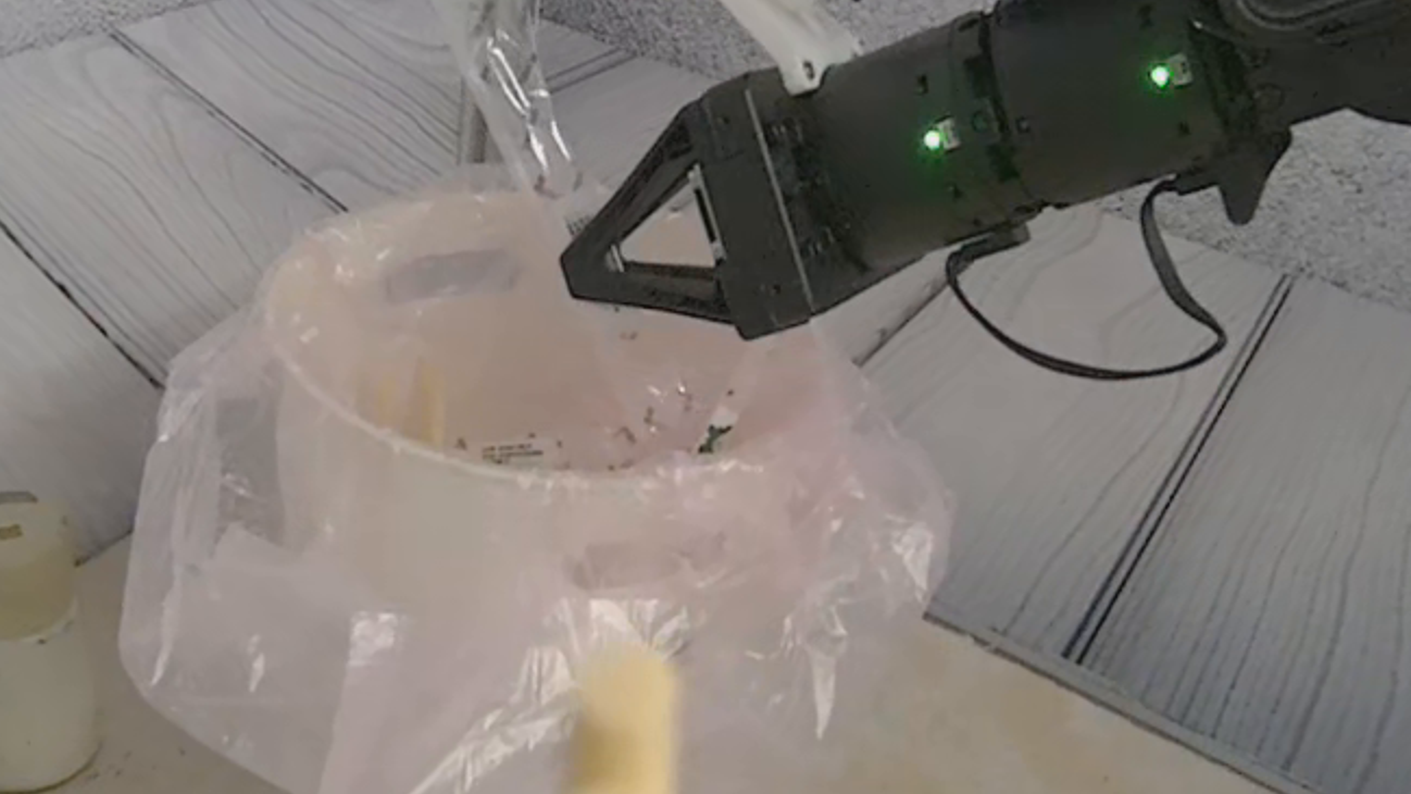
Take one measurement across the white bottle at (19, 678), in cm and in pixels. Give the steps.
Physical size ~ 12.0 cm
Endpoints: (11, 492), (24, 790)
Size in pixels = sqrt((24 - 11)**2 + (790 - 492)**2) = 298 px
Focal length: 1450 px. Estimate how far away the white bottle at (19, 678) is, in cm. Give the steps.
Distance = focal length * physical size / size in pixels = 1450 * 12.0 / 298 = 58.4 cm
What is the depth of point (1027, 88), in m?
0.365
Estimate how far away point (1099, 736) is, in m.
0.713
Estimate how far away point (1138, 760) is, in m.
0.702
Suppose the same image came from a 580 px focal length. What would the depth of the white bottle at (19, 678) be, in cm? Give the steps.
Distance = focal length * physical size / size in pixels = 580 * 12.0 / 298 = 23.4 cm
